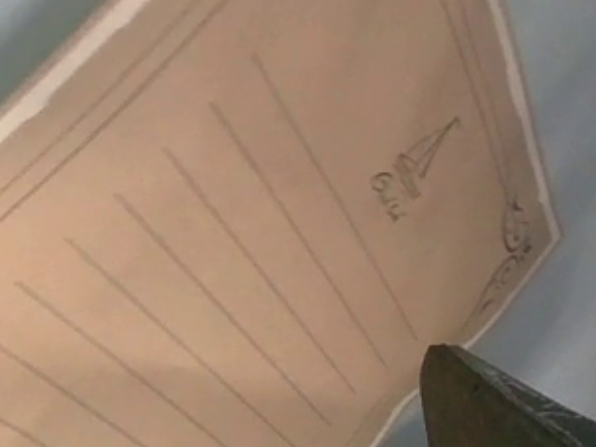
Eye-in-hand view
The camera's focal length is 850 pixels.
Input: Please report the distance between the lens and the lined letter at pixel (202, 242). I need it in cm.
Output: 17.9 centimetres.
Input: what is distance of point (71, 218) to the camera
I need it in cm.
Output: 15.3 centimetres.
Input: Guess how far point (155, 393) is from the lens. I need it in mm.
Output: 191 millimetres.
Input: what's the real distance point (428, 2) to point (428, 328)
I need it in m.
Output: 0.107 metres.
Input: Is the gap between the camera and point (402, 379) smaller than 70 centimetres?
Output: Yep.
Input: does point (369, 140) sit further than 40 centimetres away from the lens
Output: Nope.
